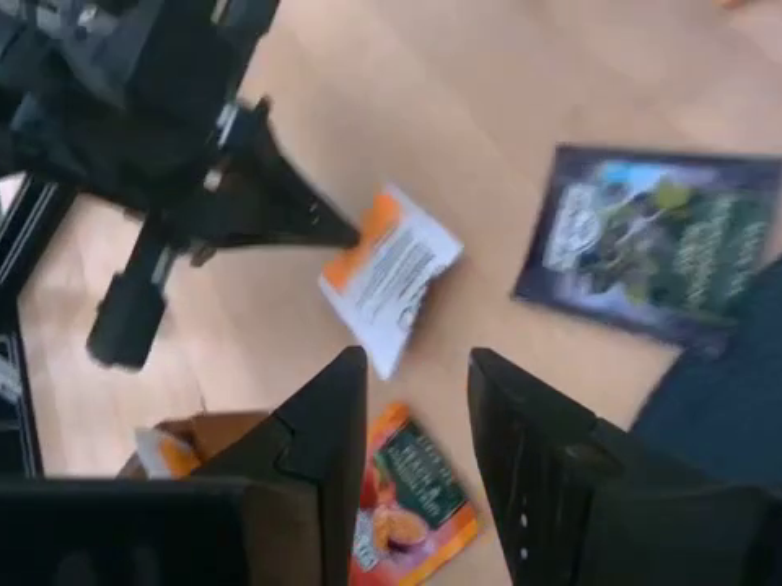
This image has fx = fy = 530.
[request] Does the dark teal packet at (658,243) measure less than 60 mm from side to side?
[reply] no
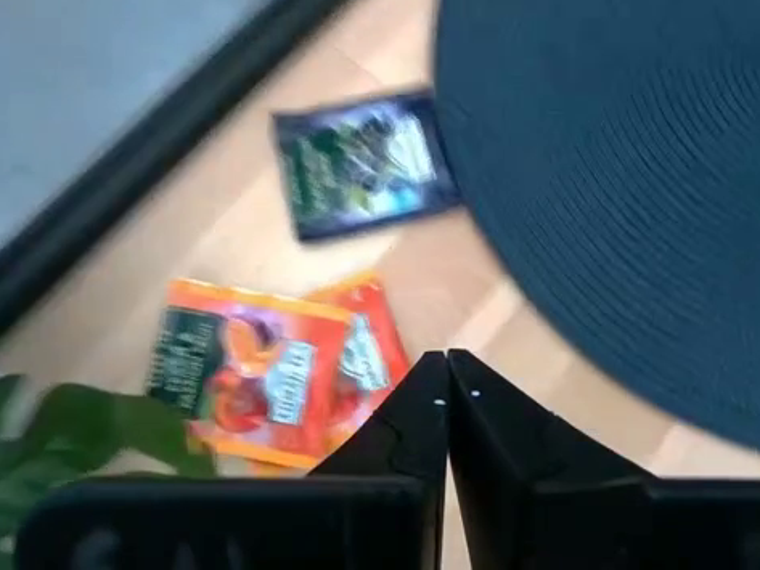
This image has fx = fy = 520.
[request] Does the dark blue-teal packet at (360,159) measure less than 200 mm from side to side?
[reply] yes
